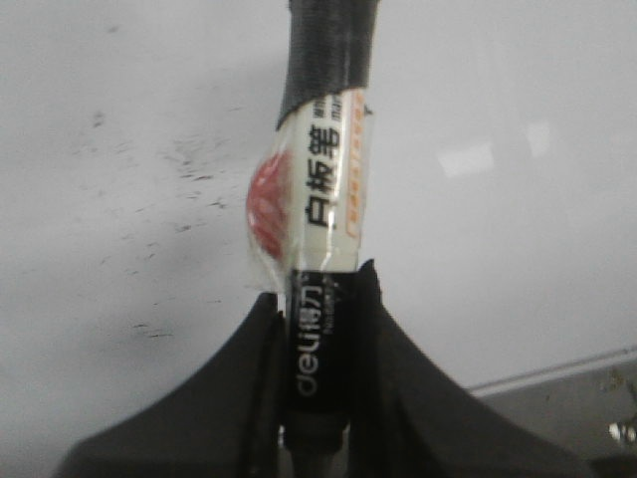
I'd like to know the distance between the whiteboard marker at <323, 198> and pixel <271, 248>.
1.9 cm.

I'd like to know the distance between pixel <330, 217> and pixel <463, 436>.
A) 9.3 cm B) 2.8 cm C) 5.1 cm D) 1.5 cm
C)

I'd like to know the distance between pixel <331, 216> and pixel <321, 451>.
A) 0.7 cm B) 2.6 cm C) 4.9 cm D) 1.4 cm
C)

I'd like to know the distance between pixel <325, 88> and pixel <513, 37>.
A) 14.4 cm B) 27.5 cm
A)

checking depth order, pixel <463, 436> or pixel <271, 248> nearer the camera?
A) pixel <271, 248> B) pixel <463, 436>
B)

